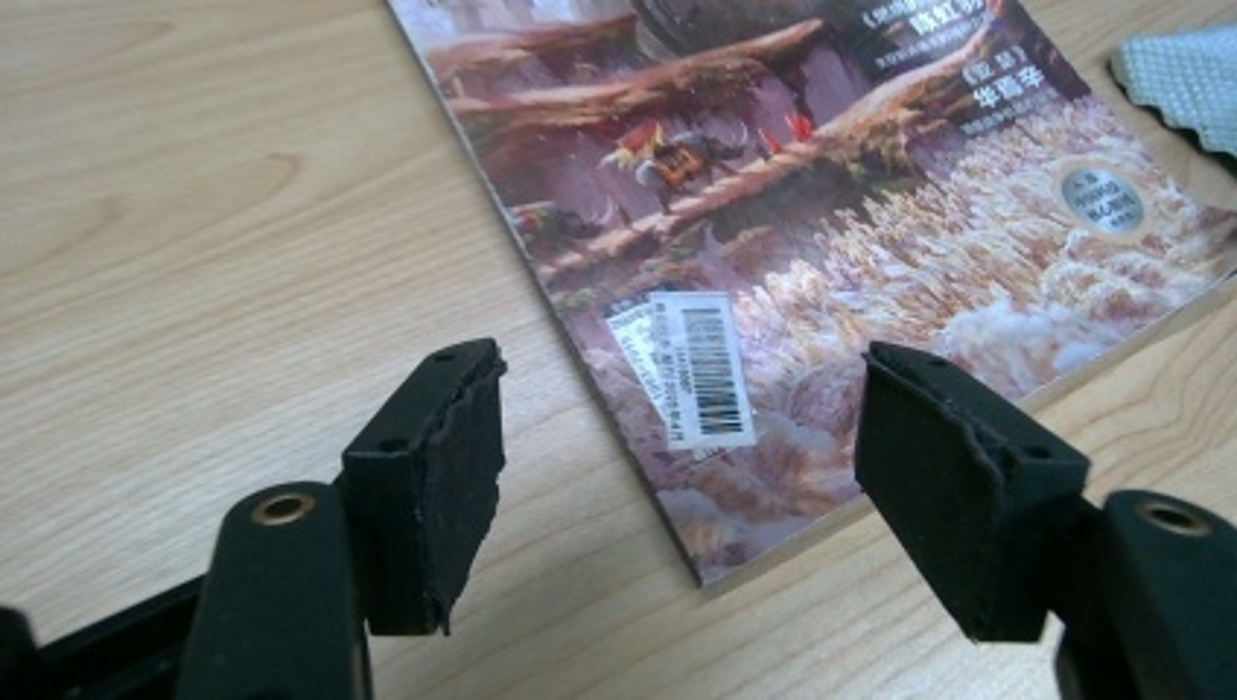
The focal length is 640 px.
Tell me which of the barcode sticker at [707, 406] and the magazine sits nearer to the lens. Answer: The barcode sticker
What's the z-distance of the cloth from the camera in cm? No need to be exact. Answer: About 22cm
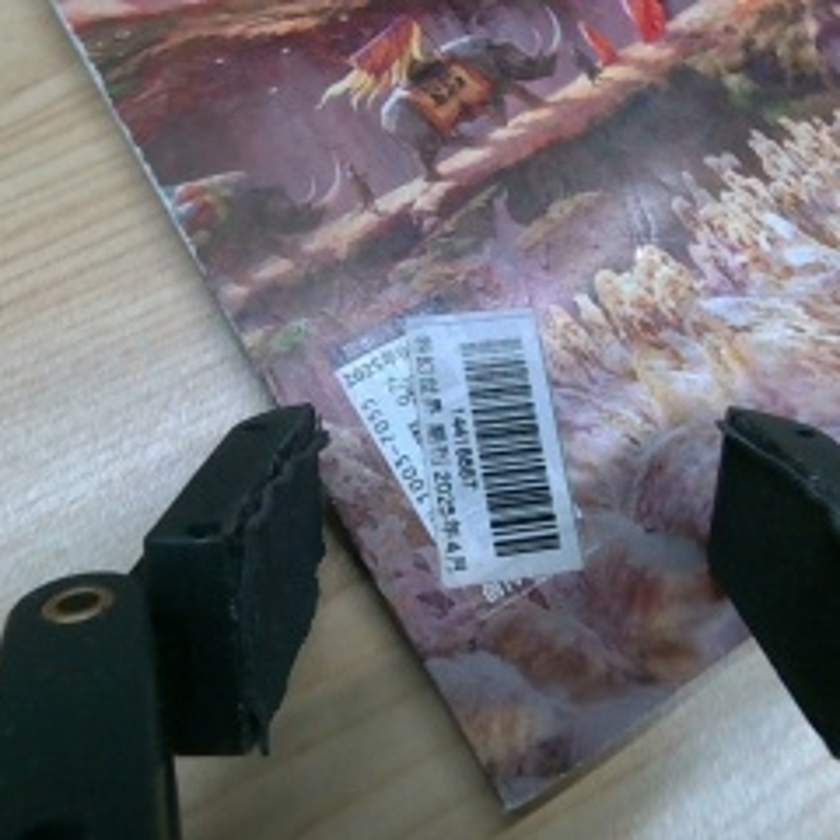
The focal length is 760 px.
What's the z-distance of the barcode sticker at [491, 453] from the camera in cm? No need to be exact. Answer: About 11cm
